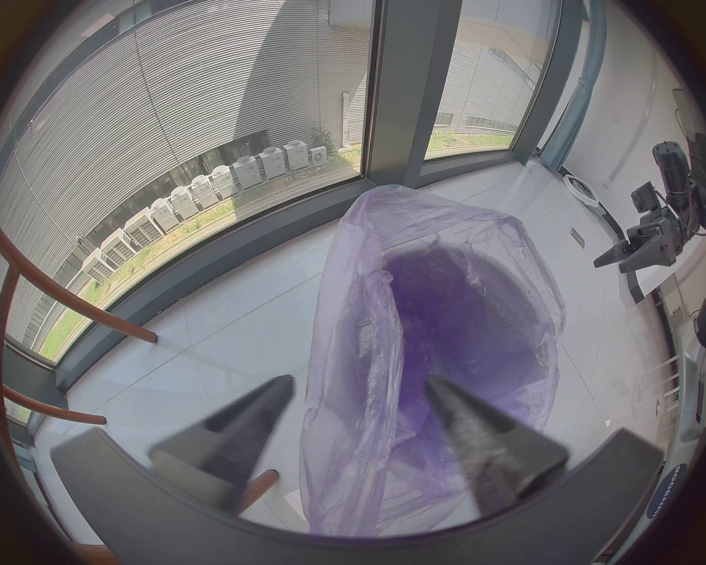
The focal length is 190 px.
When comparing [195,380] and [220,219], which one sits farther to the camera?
[220,219]

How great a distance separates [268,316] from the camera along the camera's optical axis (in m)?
0.389

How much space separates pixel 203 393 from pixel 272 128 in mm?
574

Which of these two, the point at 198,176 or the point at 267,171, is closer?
the point at 198,176

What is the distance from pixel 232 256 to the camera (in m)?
0.419

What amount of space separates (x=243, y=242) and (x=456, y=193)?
2.516 feet

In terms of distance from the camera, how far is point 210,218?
39.2 centimetres

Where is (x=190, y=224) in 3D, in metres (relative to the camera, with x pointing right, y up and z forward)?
(-0.390, 0.143, 0.364)

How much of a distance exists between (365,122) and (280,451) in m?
0.760

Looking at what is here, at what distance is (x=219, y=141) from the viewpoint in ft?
0.916

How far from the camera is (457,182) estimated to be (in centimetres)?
71.4

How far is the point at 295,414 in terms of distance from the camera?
0.300m

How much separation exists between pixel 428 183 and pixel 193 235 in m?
0.796

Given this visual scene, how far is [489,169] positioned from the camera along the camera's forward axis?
0.853m

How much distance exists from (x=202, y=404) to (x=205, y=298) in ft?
0.796

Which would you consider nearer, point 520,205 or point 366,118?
point 366,118

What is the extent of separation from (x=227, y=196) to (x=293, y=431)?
0.518 m

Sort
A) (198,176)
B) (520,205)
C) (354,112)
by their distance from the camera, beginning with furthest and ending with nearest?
(520,205)
(354,112)
(198,176)

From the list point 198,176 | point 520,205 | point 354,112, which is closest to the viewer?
point 198,176

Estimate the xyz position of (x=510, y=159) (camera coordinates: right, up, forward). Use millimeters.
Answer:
(1164, 917, 1006)

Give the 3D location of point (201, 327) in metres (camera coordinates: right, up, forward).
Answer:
(-0.345, -0.101, 0.363)

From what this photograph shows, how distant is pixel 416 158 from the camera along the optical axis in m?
0.406

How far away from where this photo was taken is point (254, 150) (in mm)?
342
